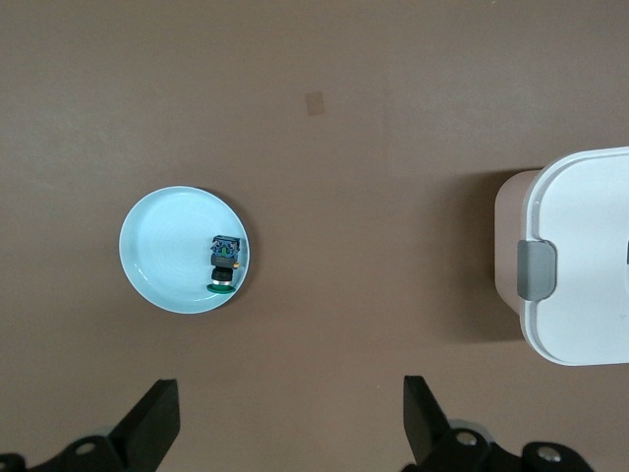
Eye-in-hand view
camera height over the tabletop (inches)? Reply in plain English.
It's 21.3 inches up.
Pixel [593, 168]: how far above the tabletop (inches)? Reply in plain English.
Its height is 6.1 inches.
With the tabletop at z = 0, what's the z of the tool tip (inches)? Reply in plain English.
I'd estimate 15.4 inches.
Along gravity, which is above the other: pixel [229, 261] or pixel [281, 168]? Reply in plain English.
Pixel [229, 261] is higher.
